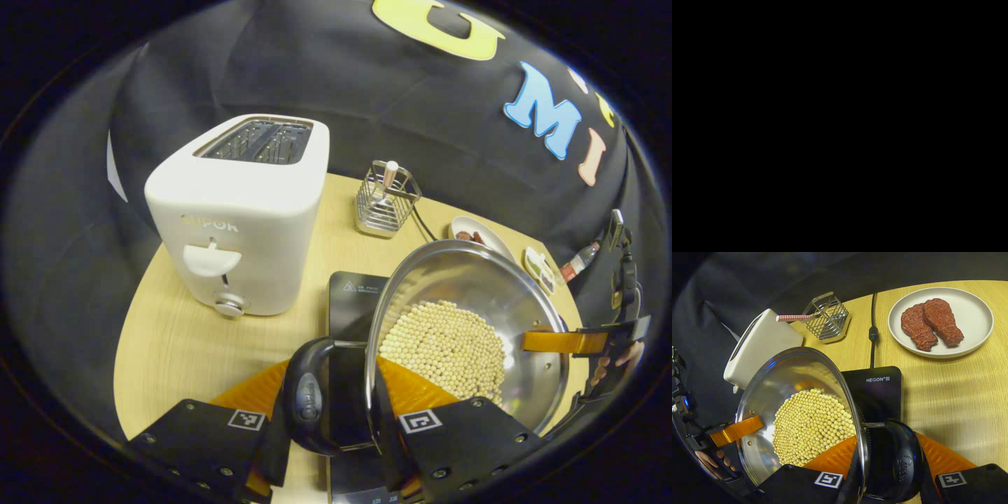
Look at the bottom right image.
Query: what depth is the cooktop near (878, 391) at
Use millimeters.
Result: Around 193 millimeters.
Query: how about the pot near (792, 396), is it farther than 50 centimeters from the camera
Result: No
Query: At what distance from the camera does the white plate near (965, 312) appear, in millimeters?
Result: Maybe 203 millimeters.
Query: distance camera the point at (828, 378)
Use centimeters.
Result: That's 20.5 centimeters.
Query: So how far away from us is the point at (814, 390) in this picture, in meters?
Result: 0.247 meters, roughly.
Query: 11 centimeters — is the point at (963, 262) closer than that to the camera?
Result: No
